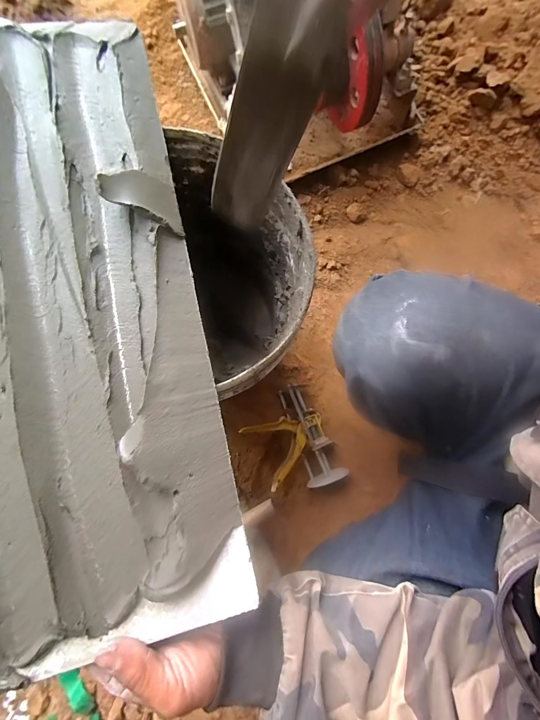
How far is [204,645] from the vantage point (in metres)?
0.238

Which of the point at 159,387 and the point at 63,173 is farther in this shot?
the point at 63,173

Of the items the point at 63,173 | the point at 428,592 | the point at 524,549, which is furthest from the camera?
the point at 428,592

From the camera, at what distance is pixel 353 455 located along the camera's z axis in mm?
647

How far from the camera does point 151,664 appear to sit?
0.216 metres

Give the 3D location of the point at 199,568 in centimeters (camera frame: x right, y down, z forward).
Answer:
(-5.2, 15.2, 22.3)

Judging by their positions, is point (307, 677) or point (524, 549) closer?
point (524, 549)

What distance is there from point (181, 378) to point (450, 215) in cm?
81.1

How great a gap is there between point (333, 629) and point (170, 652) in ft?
0.443

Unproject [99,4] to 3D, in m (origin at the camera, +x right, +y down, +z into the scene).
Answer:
(-0.495, -1.030, 0.882)

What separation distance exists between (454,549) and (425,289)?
0.280 meters

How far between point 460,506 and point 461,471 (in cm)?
4.6

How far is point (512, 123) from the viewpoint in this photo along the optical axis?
74.9 cm

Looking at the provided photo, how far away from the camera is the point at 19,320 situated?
253mm

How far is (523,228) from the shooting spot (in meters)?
0.743

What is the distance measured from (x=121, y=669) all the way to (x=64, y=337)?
24.6 centimetres

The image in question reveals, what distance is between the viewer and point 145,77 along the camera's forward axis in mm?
326

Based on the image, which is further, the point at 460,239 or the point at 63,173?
the point at 460,239

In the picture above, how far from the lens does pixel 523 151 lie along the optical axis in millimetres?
754

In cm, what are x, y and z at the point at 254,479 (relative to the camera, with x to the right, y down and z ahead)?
(-3.0, 23.0, 58.7)

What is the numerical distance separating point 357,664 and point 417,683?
47 mm

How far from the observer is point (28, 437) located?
23.4cm

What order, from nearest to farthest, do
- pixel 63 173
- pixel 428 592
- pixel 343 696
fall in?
pixel 343 696 < pixel 63 173 < pixel 428 592
